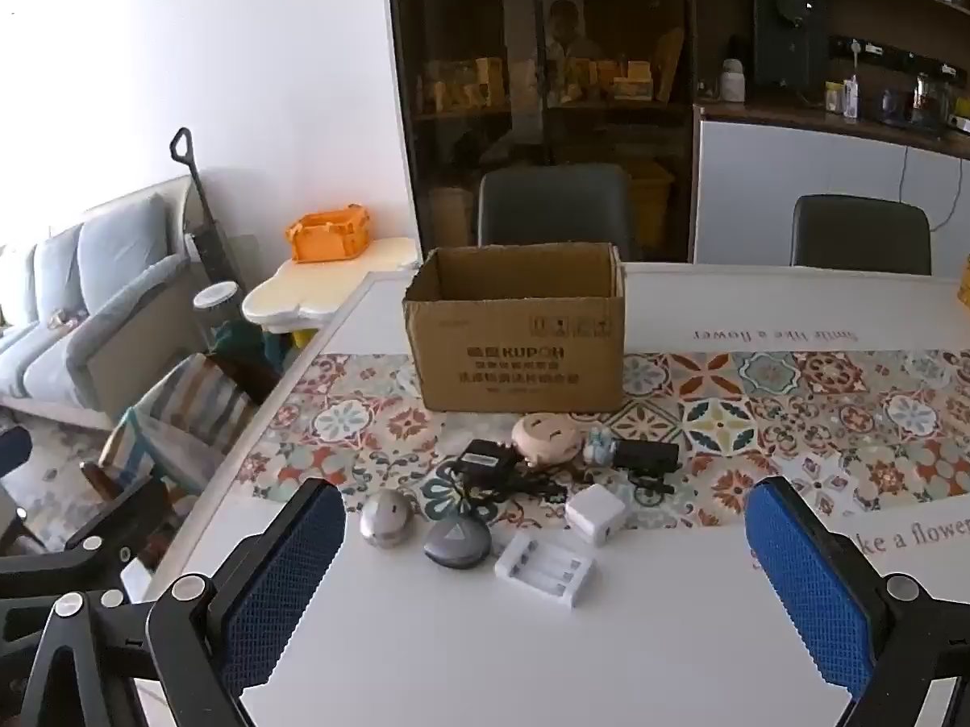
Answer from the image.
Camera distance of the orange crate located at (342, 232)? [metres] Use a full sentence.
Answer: Looking through the camera, the orange crate located at (342, 232) is about 1.649 m away.
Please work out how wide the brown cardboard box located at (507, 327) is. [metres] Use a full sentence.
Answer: The width across the brown cardboard box located at (507, 327) works out to 0.228 m.
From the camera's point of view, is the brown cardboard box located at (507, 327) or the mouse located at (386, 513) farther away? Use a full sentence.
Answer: Looking at the mouse located at (386, 513) and the brown cardboard box located at (507, 327), the one further back is the brown cardboard box.
